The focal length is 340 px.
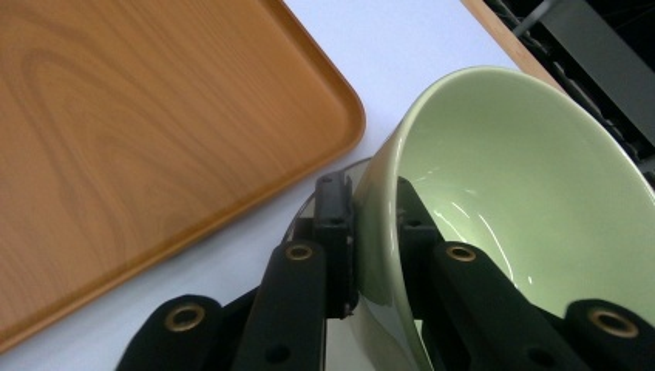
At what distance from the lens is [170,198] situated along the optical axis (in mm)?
155

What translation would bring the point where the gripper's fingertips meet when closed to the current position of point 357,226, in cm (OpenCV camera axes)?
(-0.1, 0.4, -2.5)

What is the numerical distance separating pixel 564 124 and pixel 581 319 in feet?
0.344

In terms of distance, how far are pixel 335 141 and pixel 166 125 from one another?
94 mm

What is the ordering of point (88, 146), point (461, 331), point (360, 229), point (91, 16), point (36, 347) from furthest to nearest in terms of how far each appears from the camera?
point (91, 16), point (88, 146), point (36, 347), point (360, 229), point (461, 331)

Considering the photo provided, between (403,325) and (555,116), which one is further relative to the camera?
(555,116)

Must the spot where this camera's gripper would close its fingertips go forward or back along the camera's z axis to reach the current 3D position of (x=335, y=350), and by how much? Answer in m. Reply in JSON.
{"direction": "forward", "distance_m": 0.040}

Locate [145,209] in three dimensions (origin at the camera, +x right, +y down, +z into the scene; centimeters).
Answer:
(-8.0, 1.1, 14.9)

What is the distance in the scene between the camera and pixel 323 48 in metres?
0.243

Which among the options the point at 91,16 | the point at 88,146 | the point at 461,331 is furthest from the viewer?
the point at 91,16

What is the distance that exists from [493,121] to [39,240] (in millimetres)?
193

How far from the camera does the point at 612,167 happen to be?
0.416 feet

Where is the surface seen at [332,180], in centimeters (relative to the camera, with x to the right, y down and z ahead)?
(0.2, -0.1, 9.9)

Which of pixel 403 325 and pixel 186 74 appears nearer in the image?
pixel 403 325

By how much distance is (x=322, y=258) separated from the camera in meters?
0.071

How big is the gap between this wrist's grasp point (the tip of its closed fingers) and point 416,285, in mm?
41

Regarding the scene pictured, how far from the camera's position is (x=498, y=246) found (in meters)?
0.175

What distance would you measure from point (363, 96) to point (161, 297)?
17.6 centimetres

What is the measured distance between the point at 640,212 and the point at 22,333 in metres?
0.215

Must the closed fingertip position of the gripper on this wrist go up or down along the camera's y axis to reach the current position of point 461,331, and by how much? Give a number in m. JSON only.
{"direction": "down", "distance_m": 0.018}

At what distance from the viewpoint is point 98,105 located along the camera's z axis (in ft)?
0.523

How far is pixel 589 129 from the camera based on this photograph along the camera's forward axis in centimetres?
12.9

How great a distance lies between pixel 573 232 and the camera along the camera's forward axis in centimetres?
14.6

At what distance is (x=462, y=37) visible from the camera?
32.7cm

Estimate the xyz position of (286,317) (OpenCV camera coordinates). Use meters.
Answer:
(-0.007, 0.022, 0.055)

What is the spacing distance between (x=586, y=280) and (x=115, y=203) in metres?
0.201
